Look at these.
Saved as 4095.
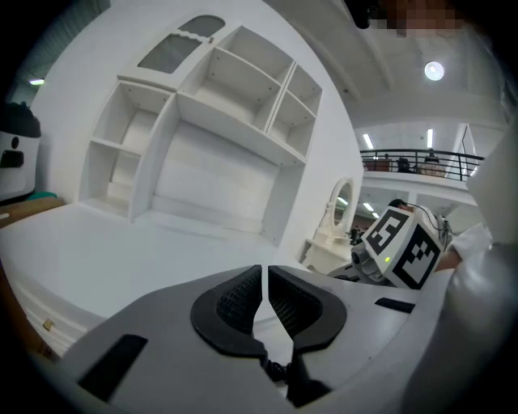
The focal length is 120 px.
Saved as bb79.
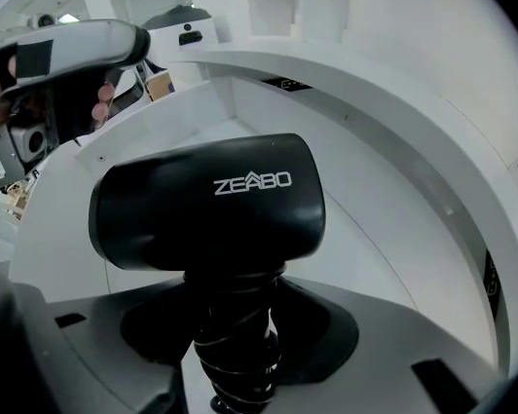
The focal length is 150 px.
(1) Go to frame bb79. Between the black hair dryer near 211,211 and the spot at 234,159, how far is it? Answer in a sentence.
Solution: As the crow flies, the spot at 234,159 to the black hair dryer near 211,211 is 2.6cm.
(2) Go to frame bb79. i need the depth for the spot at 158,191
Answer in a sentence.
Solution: The camera depth at the spot at 158,191 is 5.8cm.
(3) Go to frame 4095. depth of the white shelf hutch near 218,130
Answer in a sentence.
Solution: The distance from the camera to the white shelf hutch near 218,130 is 56.0cm.
